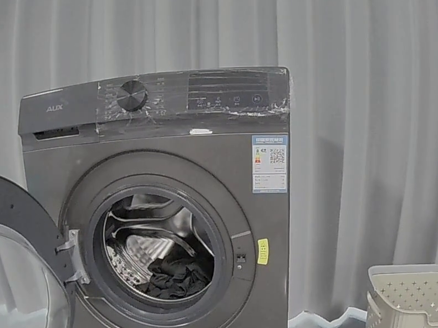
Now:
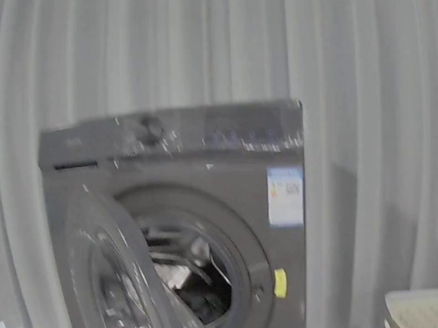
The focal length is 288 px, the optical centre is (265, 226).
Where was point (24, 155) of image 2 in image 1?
[6, 127]
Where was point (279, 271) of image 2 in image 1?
[262, 240]
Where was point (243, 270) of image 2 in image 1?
[226, 238]
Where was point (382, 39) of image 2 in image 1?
[373, 14]
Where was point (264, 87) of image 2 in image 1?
[251, 57]
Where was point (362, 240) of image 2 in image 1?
[346, 214]
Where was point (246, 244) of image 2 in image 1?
[229, 212]
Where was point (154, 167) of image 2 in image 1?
[137, 134]
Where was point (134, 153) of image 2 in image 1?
[116, 119]
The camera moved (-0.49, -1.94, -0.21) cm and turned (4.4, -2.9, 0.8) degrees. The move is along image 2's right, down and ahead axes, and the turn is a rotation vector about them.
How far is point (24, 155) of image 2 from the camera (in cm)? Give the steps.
Same point in image 1: (6, 127)
Lens distortion: too large to triangulate
Depth: about 96.1 cm
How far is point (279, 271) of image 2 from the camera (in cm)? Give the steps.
Same point in image 1: (262, 240)
Lens distortion: small
Corrected for the turn = (262, 240) rotated by (-4.4, 2.9, -0.8) degrees = (277, 262)
Shift in y = 262 - 271 = -9 px, too small to triangulate
Depth: about 57.9 cm
